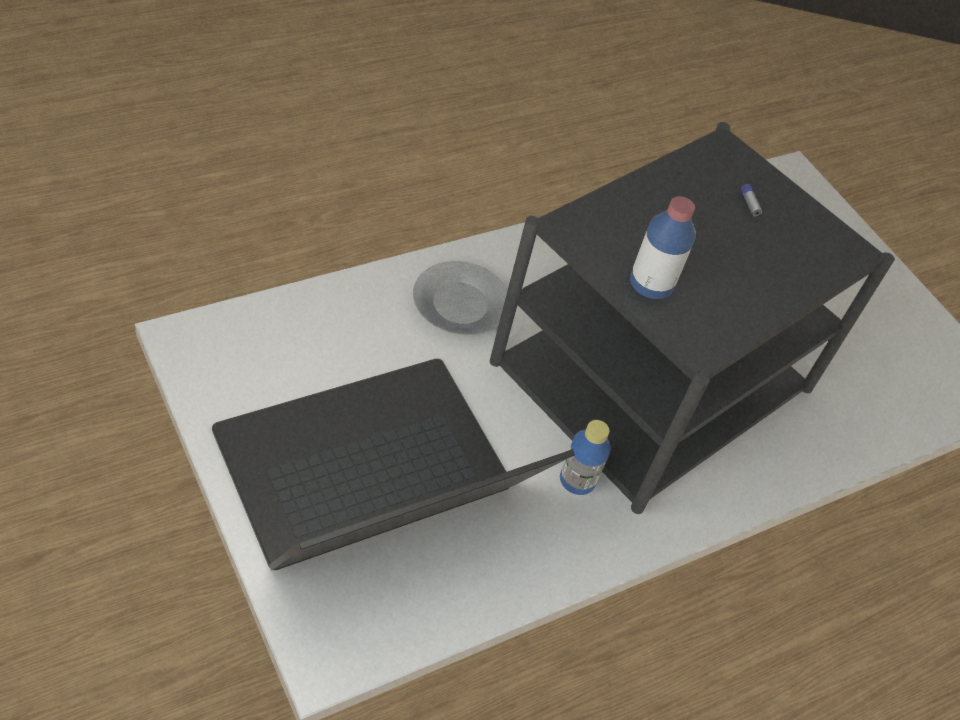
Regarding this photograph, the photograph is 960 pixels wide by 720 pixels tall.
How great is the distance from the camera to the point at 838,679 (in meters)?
2.50

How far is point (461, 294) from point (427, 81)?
1.96 meters

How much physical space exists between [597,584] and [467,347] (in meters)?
0.42

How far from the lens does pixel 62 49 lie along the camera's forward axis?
3412 mm

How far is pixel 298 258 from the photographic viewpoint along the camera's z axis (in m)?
3.03

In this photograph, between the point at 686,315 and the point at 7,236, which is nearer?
the point at 686,315

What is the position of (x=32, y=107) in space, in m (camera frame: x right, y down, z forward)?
(-1.273, -0.718, 3.236)

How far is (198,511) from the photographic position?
8.255 ft

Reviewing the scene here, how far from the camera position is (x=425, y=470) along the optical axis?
1567mm

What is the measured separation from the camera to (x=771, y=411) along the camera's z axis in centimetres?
173.6

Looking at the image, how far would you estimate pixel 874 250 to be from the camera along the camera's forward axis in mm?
1562

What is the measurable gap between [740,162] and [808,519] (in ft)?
4.50

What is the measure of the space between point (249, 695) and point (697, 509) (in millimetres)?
1116

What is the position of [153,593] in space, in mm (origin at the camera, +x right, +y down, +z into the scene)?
(-683, 488, 2380)

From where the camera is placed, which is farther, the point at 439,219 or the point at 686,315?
the point at 439,219

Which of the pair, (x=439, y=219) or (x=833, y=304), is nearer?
(x=833, y=304)

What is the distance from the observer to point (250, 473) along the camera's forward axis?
1.52 meters
